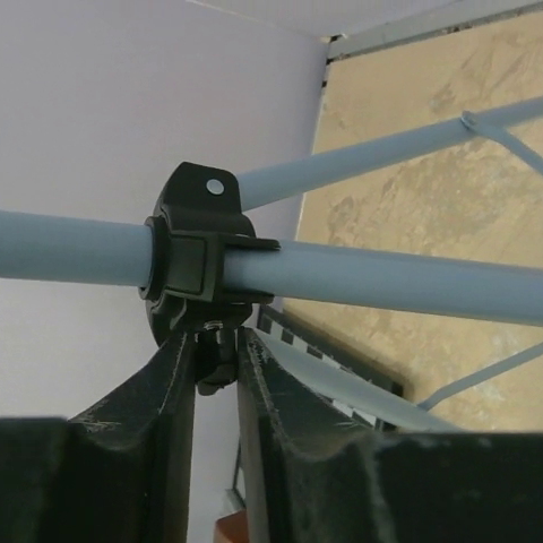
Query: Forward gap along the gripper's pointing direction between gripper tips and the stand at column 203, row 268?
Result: 7 mm
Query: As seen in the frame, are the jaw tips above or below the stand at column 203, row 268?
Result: below
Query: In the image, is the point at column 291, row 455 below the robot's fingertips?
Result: yes
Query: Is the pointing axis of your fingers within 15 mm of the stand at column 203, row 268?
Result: no
